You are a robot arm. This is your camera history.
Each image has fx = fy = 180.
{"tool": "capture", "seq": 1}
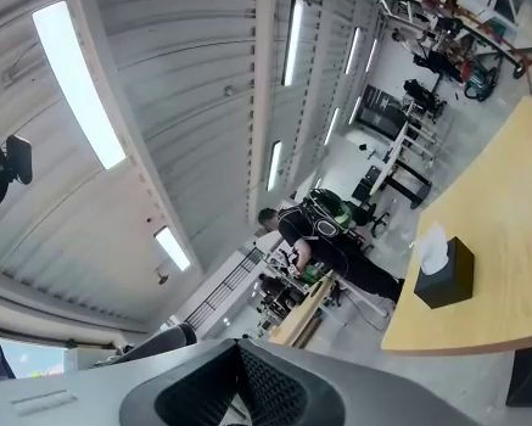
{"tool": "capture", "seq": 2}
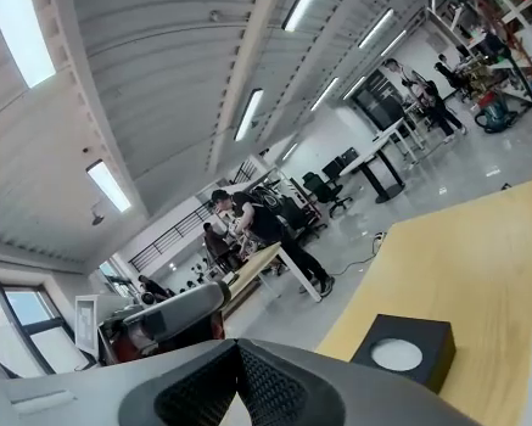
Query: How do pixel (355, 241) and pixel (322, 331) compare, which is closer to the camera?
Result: pixel (322, 331)
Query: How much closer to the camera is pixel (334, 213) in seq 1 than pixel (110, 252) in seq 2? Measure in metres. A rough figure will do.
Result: 1.5 meters
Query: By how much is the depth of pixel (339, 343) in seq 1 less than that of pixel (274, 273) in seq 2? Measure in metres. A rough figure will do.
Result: 1.5 meters
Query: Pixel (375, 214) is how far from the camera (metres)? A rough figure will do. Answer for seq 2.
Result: around 2.7 meters
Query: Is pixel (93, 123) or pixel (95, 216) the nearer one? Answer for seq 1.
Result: pixel (93, 123)
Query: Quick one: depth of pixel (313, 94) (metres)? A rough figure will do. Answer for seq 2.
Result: around 5.1 meters
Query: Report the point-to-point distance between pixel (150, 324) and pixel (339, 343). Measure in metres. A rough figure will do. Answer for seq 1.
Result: around 3.9 meters
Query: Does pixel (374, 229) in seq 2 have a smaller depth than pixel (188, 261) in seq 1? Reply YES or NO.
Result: YES
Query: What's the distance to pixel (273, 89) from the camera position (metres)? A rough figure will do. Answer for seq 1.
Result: around 2.9 meters
